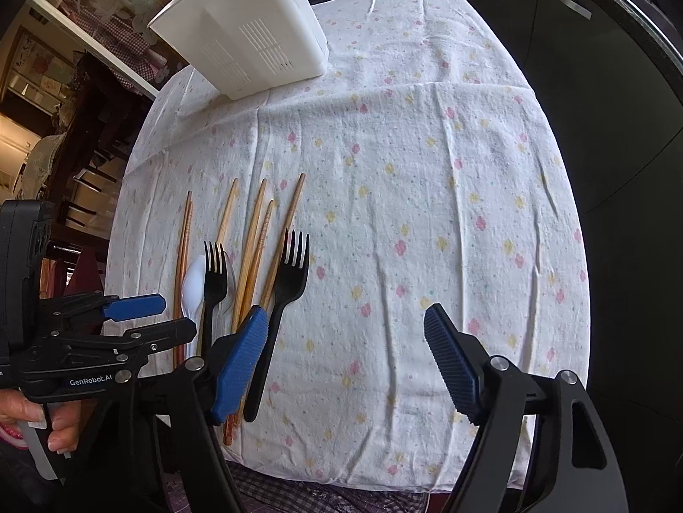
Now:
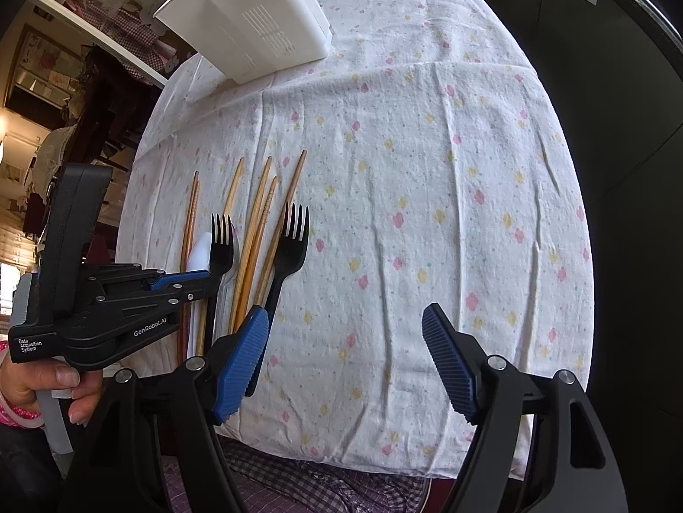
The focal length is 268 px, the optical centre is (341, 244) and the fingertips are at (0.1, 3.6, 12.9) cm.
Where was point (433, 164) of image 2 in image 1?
[435, 190]
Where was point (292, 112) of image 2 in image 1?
[289, 133]
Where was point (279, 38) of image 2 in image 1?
[276, 54]
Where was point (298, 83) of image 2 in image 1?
[295, 101]
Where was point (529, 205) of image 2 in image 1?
[528, 229]
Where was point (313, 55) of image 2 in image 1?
[310, 72]
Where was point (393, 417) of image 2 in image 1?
[398, 439]
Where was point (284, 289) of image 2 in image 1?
[285, 317]
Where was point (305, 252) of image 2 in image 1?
[305, 280]
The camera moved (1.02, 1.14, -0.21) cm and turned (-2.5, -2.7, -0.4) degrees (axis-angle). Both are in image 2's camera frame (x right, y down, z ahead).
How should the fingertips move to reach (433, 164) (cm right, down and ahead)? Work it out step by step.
Same point in image 1: (435, 190)
Lens distortion: too large to triangulate
Estimated depth ≈ 18.1 cm
Right of the camera ≈ 6.7 cm
Down from the camera ≈ -5.8 cm
Offset = (right, down, depth) − fingertips = (6.7, -5.8, 18.1) − (0.1, 3.6, 12.9) = (6.6, -9.4, 5.2) cm
Is that point where the fingertips would close? no
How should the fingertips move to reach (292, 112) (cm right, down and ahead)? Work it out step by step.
Same point in image 1: (289, 133)
Lens distortion: too large to triangulate
Estimated depth ≈ 23.7 cm
Right of the camera ≈ -4.9 cm
Down from the camera ≈ -12.9 cm
Offset = (right, down, depth) − fingertips = (-4.9, -12.9, 23.7) − (0.1, 3.6, 12.9) = (-5.0, -16.5, 10.8) cm
Is that point where the fingertips would close? no
